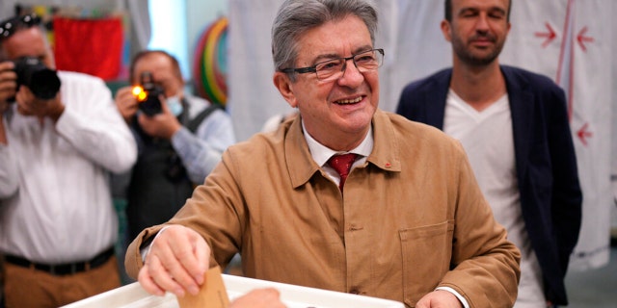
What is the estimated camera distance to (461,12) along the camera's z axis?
249cm

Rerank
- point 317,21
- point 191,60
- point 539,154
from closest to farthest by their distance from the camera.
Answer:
1. point 317,21
2. point 539,154
3. point 191,60

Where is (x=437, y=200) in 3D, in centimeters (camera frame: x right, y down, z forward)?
(31, 11, 158)

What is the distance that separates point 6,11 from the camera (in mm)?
5301

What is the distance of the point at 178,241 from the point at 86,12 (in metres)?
5.83

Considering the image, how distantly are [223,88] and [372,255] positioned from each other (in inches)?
269

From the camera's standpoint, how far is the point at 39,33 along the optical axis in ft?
9.20

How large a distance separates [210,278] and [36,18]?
212cm

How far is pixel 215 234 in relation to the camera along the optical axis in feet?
5.09

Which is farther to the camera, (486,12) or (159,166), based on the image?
(159,166)

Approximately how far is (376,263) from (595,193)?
226 cm

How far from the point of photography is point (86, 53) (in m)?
6.37

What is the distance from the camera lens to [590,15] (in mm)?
3291

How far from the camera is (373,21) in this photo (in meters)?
1.62

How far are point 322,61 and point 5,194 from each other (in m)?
1.80

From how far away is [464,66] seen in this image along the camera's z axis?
2.51 metres

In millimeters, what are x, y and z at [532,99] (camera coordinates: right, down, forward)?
(833, -203, 2418)

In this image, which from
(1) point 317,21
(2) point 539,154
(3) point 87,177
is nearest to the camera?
(1) point 317,21

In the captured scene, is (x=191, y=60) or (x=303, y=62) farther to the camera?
(x=191, y=60)

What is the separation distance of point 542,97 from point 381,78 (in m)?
1.42

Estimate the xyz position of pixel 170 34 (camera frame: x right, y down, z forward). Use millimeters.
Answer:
(-1798, -1560, 8453)

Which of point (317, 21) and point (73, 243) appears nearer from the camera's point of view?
point (317, 21)

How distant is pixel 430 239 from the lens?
5.13 ft
